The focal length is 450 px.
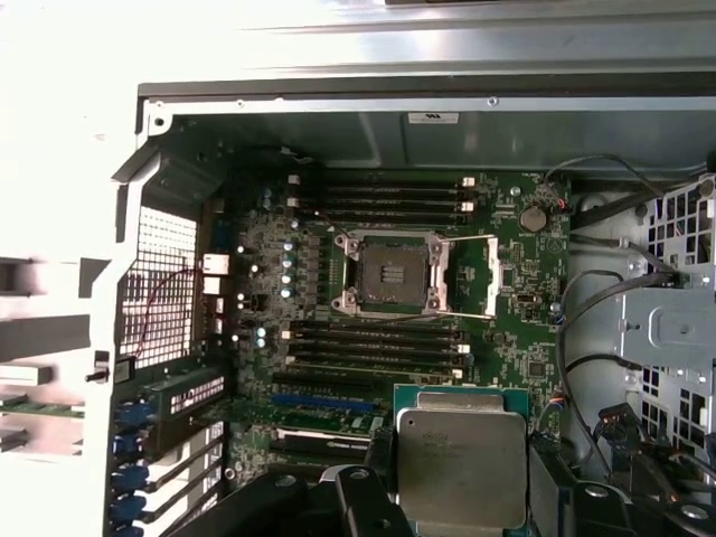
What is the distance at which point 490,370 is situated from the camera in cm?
36.7

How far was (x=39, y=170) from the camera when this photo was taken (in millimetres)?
463

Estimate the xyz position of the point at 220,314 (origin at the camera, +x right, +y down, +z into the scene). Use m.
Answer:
(-0.119, 0.033, 0.391)

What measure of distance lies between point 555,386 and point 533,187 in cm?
16.4

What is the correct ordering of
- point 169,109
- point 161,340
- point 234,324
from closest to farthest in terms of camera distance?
point 169,109 → point 161,340 → point 234,324

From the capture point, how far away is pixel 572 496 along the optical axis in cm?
10.5

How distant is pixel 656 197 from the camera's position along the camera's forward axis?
0.348m

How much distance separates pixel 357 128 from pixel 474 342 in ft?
0.646

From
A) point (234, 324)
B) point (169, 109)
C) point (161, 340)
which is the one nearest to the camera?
point (169, 109)

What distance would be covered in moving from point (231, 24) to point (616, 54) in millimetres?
209

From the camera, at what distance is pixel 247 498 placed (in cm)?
9.8

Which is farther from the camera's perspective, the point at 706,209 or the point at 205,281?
the point at 205,281

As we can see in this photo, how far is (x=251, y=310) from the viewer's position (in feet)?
1.295

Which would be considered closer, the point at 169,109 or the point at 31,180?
the point at 169,109

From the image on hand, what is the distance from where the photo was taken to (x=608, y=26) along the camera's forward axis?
223 millimetres

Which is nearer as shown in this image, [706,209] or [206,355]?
[706,209]

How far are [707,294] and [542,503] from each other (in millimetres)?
227

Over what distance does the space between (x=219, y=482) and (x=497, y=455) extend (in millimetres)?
324

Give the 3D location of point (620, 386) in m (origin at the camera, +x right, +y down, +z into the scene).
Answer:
(0.217, 0.090, 0.360)

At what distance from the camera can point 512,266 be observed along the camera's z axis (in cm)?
36.7

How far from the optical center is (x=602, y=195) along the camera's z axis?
0.374m

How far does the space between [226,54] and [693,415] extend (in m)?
0.370

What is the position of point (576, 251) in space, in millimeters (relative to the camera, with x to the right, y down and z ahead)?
(187, -22, 374)
